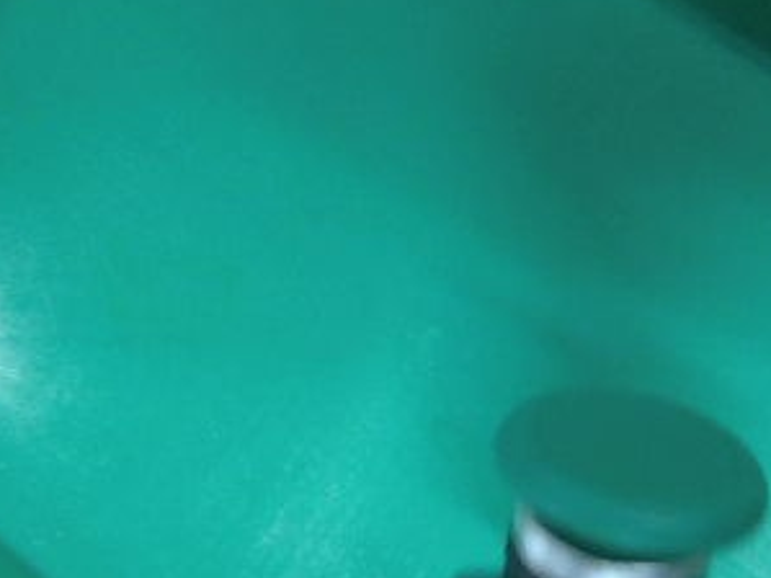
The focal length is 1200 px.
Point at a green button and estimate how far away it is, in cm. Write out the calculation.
Location: (700, 486)
Edges: (506, 474), (761, 474)
Size in the image = 761 - 506 = 255 px
True size ≈ 4.9 cm
Distance from the camera = focal length × true size / size in the image = 1200 × 4.9 / 255 = 23.1 cm
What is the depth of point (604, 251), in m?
0.252
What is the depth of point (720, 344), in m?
0.247
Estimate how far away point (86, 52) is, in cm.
28.1
